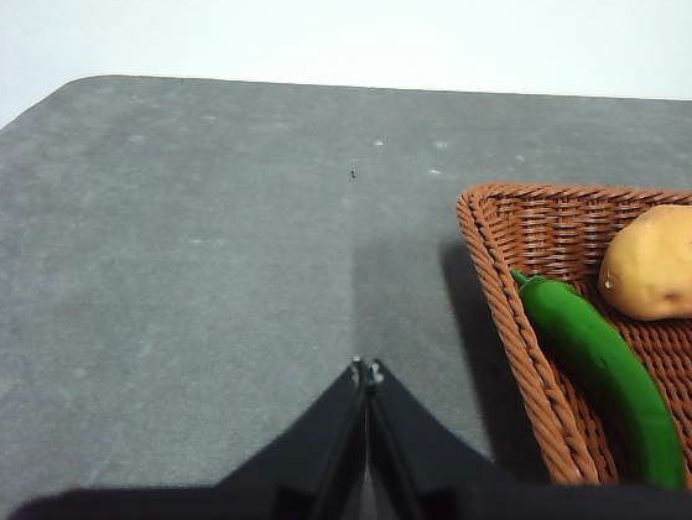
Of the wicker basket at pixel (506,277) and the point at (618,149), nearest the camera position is the wicker basket at pixel (506,277).
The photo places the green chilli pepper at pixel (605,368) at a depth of 25 cm.
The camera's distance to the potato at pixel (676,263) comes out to 29 cm.
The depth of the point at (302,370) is 30 cm.
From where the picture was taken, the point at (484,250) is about 29 cm away.
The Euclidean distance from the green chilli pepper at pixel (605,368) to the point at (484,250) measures 8 cm.
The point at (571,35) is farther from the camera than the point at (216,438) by 44 cm.
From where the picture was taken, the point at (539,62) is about 72 cm away.
